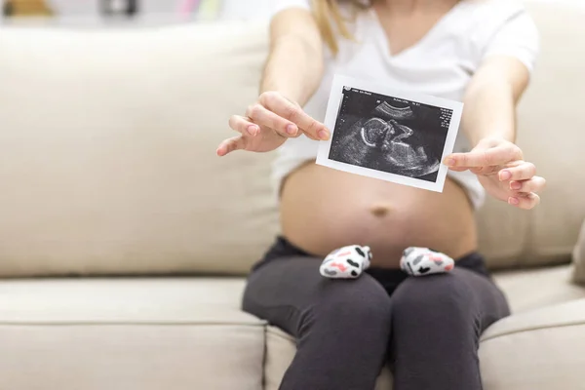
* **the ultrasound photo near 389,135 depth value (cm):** 95
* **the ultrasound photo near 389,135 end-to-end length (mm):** 115
